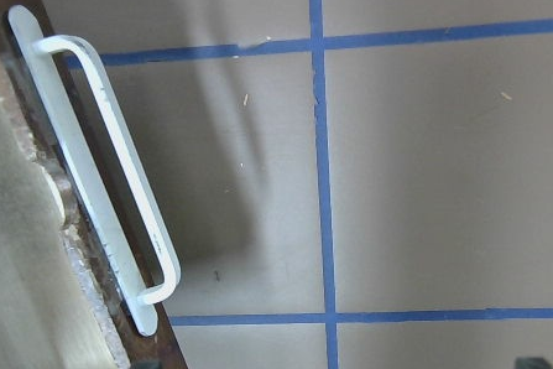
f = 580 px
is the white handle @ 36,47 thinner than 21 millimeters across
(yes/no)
No
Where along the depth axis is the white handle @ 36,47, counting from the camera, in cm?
31 centimeters
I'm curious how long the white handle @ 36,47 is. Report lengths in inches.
6 inches
